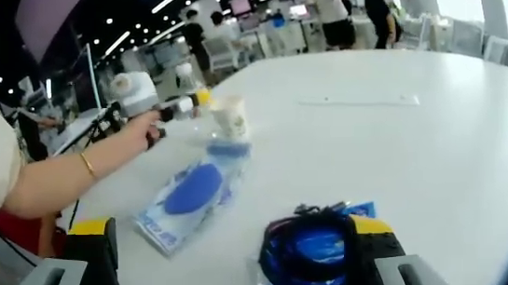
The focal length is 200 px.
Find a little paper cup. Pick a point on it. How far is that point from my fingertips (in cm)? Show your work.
Where the fingertips would meet: pixel (245, 215), depth: about 12.8 cm
Little paper cup: pixel (227, 109), depth: about 36.9 cm
Forward = object depth - fingertip depth = 36.9 - 12.8 = 24.1 cm
Right of the fingertips: about -1.3 cm
Down from the fingertips: about -10.2 cm
Distance = sqrt(forward^2 + right^2 + down^2) = sqrt(24.1^2 + (-1.3)^2 + (-10.2)^2) = 26.2 cm
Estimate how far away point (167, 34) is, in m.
4.509
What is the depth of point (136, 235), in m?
0.258
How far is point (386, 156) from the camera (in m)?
0.223
